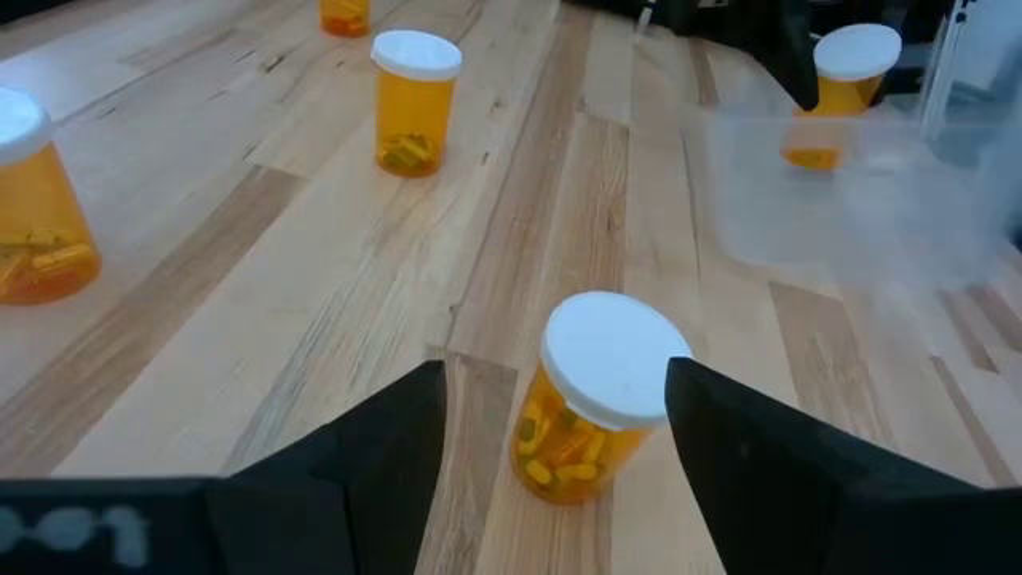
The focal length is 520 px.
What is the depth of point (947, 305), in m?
0.331
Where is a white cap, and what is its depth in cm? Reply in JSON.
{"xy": [612, 342], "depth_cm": 15.5}
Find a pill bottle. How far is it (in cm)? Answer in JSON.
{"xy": [594, 408], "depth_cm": 14.2}
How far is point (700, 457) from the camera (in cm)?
9.0
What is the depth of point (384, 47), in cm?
26.3
